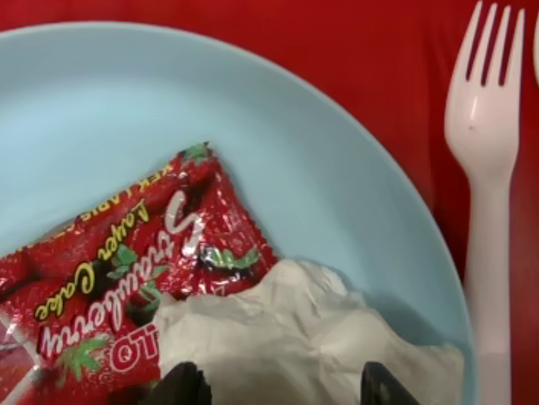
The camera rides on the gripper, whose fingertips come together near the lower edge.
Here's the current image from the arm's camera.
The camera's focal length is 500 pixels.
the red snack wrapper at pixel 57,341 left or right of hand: left
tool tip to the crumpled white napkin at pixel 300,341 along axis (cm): 2
